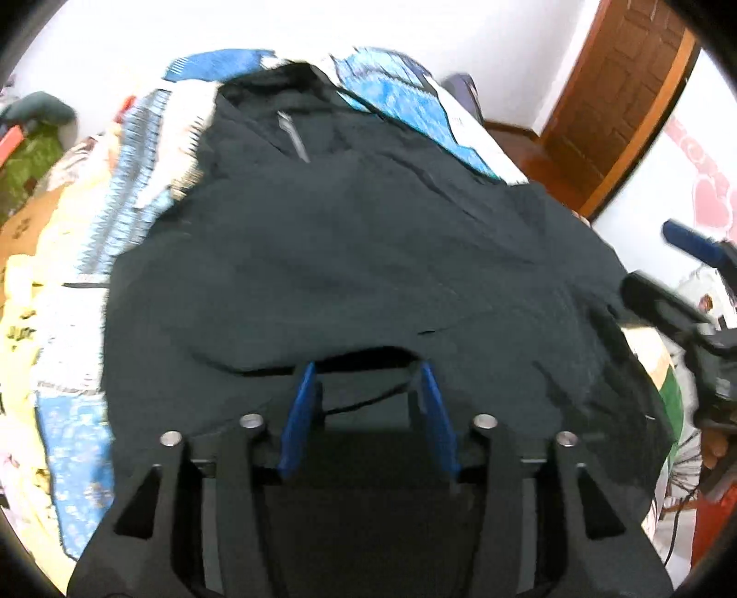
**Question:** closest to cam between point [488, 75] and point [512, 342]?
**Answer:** point [512, 342]

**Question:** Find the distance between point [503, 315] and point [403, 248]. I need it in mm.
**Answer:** 97

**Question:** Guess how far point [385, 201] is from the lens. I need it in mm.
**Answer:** 240

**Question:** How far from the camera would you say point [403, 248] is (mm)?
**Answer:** 224

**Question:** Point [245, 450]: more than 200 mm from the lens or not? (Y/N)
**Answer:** N

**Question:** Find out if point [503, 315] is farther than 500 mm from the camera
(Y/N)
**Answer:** N

